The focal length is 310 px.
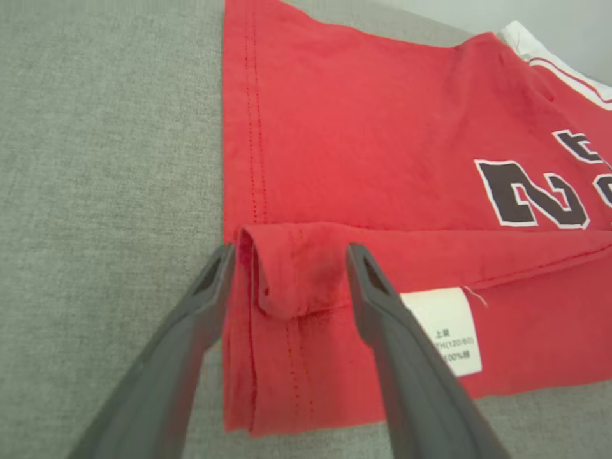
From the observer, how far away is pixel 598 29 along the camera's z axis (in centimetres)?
44.8

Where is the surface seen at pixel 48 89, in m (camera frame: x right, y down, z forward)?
(-0.109, -0.060, 0.119)

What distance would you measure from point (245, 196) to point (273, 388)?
6.9 centimetres

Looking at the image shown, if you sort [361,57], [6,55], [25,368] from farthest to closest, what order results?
[361,57]
[6,55]
[25,368]

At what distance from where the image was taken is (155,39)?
146mm

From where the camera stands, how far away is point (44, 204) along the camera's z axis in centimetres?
10.3

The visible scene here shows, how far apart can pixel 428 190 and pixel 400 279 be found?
5.7 centimetres

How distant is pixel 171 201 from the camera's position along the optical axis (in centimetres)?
11.6

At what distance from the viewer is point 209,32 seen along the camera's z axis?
0.16 m

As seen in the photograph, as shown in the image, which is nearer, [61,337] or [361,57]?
[61,337]

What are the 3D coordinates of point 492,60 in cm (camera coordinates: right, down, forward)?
(12.2, -11.1, 20.3)

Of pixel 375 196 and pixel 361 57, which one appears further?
pixel 361 57

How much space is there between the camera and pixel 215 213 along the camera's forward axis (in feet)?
0.39

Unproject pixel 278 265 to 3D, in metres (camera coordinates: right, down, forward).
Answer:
(-0.009, 0.012, 0.100)

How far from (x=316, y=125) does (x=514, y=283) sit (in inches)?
4.49

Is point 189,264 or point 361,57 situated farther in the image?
point 361,57

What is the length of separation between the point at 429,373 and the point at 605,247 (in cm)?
15.9

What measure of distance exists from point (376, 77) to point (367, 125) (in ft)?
0.13

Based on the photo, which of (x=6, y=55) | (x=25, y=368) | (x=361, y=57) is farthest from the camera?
(x=361, y=57)

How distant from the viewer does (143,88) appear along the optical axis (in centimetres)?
13.2

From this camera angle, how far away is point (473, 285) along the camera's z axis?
130 mm

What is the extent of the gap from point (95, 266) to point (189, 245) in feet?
0.10

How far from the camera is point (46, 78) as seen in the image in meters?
0.12
